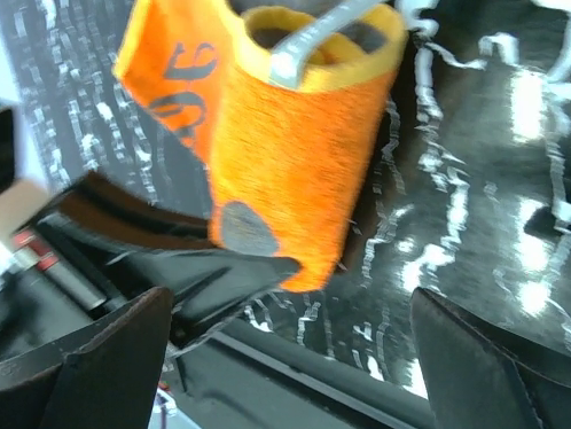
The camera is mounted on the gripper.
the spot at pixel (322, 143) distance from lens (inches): 7
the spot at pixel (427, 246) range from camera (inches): 8
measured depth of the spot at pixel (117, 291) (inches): 9
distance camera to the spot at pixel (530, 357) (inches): 3
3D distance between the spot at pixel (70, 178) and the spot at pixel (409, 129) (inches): 21
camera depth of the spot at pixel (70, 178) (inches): 23
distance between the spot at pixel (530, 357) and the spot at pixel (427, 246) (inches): 4
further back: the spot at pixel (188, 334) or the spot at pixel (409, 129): spot at pixel (188, 334)
